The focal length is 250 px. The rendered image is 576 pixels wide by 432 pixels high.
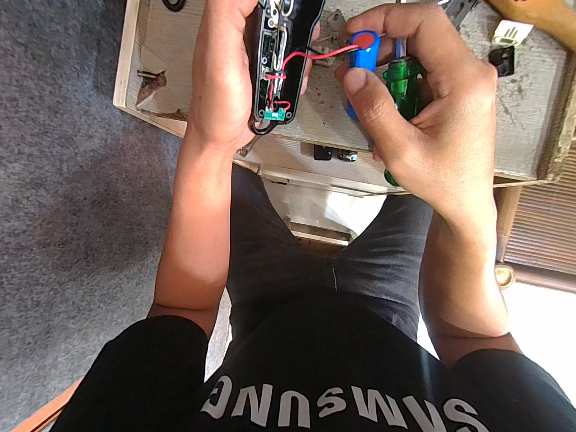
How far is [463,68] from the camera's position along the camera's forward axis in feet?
0.44

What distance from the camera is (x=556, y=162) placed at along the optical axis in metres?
0.20

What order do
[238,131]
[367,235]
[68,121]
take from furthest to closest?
1. [367,235]
2. [68,121]
3. [238,131]

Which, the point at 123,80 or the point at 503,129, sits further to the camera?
the point at 123,80

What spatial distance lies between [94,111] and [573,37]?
19.08 inches

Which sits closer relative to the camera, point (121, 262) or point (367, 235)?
point (121, 262)

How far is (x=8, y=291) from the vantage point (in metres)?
0.26

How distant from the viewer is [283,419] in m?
0.22

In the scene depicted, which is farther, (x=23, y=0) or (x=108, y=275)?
(x=108, y=275)

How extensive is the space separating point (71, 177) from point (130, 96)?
15.3 cm

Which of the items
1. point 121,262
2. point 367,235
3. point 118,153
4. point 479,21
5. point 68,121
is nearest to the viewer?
point 479,21

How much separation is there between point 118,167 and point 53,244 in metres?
0.14

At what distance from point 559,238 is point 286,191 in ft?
2.94

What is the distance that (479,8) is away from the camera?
0.20 m

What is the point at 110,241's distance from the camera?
381 millimetres

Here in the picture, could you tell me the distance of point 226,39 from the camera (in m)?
0.14

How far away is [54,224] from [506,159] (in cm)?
47.7

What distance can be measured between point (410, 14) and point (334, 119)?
0.09 m

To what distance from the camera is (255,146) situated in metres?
0.49

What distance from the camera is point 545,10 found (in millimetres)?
184

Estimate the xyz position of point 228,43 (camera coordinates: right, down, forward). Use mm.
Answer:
(-34, -98, 140)

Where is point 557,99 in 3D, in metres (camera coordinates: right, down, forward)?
(0.221, -0.095, 0.203)

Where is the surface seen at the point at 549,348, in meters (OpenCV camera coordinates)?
(1.046, 0.533, 0.991)
